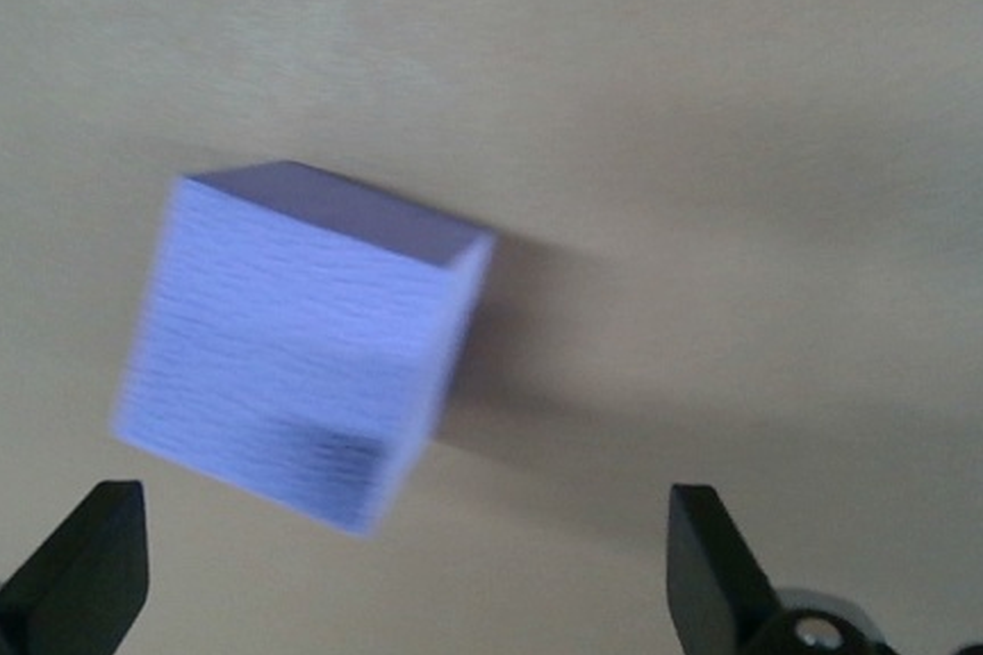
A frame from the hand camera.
Operator: How much do the fingers need to go left or right to get in line with the purple foam cube near (301, 344), in m?
Robot: left: 0.022
